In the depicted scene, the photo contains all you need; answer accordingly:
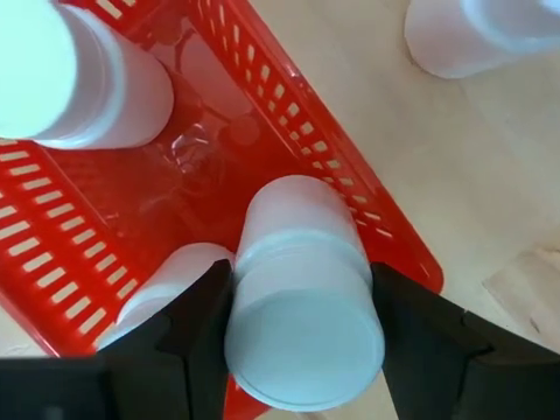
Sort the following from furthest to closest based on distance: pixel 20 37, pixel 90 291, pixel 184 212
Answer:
pixel 184 212 > pixel 90 291 > pixel 20 37

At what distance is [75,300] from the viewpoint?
13.4cm

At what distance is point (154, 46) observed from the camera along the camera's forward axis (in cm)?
14.9

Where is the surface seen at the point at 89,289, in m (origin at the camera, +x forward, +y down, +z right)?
(0.141, 0.031, -0.073)

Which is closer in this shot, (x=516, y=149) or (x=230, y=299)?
(x=230, y=299)

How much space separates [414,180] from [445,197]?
0.048ft

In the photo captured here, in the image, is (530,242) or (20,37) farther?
(530,242)

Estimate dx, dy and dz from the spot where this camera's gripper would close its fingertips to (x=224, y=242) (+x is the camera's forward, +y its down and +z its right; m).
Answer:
(0.057, -0.006, -0.031)

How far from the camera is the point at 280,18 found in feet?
0.485

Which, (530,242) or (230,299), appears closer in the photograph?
(230,299)

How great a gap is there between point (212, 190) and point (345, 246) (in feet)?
0.283

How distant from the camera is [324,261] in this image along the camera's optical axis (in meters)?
0.083

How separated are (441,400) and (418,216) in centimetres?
10.1

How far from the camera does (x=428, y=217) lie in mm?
160

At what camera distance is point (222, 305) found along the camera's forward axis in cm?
8.2

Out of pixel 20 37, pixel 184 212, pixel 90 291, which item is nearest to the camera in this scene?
pixel 20 37

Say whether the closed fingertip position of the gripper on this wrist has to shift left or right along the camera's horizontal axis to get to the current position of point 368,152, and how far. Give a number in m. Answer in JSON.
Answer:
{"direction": "right", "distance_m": 0.030}

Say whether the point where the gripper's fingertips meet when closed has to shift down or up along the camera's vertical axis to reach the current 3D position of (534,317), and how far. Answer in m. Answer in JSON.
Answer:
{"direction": "down", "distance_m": 0.027}

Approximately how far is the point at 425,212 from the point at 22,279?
0.153m

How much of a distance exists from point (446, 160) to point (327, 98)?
2.15 inches

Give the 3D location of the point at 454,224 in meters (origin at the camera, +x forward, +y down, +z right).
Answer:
(0.160, 0.006, 0.073)

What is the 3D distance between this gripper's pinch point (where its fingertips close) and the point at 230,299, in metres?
0.026

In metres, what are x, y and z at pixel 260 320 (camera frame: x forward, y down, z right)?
(0.076, 0.022, -0.004)

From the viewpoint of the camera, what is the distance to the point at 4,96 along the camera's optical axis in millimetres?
84

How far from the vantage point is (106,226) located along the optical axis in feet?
0.538

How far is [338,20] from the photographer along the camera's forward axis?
0.482 feet
